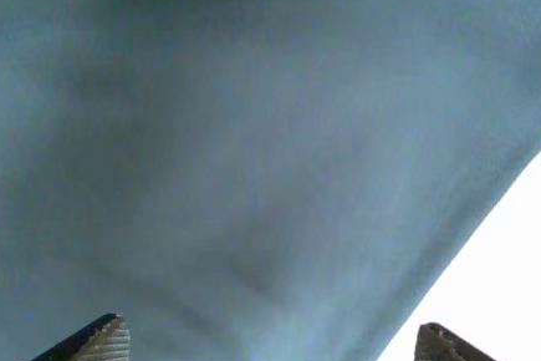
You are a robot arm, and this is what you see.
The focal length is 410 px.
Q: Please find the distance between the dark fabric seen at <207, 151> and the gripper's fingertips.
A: The fingertips are 87 mm from the dark fabric seen at <207, 151>.
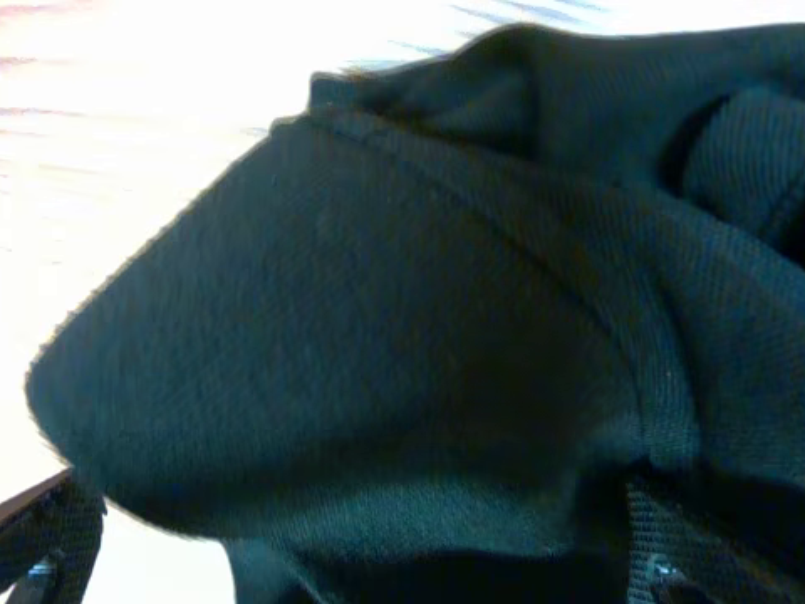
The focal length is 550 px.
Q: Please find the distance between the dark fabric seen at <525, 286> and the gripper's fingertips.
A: The fingertips are 47 mm from the dark fabric seen at <525, 286>.
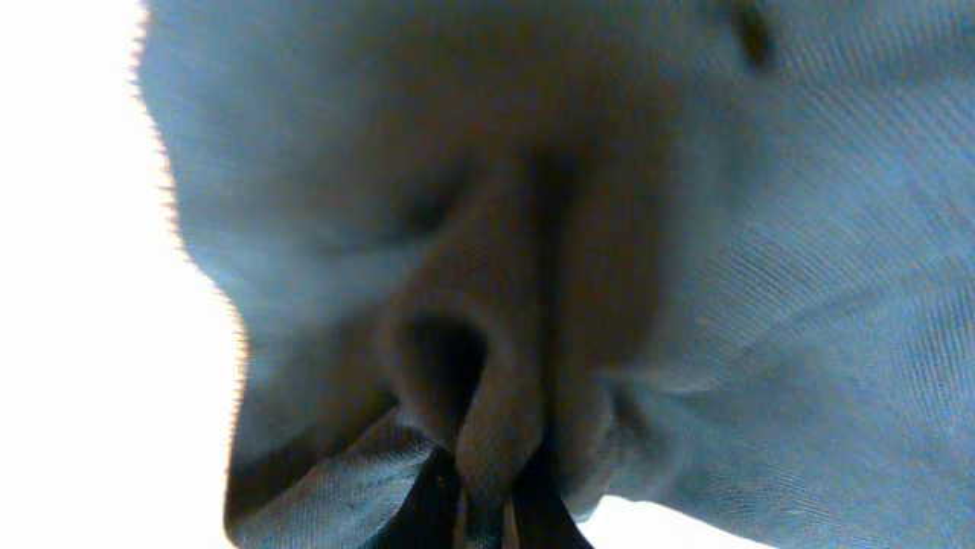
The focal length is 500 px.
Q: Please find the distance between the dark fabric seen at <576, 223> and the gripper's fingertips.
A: The fingertips are 49 mm from the dark fabric seen at <576, 223>.
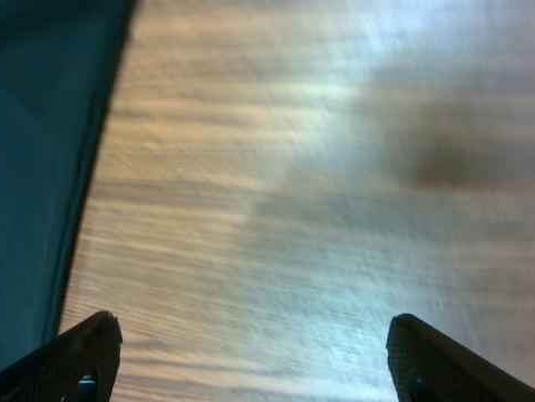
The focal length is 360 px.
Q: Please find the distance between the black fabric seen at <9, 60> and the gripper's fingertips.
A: The fingertips are 190 mm from the black fabric seen at <9, 60>.
